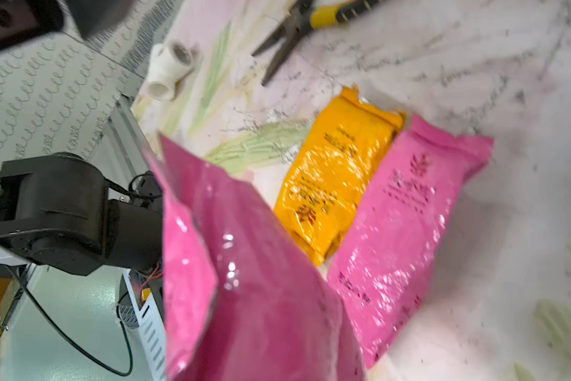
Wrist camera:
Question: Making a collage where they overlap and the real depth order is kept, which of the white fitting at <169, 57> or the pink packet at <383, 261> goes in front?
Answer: the pink packet

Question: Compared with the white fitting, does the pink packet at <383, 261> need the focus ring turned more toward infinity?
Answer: no

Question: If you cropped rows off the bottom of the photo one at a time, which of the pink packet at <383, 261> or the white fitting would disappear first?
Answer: the pink packet

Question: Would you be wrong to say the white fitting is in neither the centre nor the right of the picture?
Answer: no

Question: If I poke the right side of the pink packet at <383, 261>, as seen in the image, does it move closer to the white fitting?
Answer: yes

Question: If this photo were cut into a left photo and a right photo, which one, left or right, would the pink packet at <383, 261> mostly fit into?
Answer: right

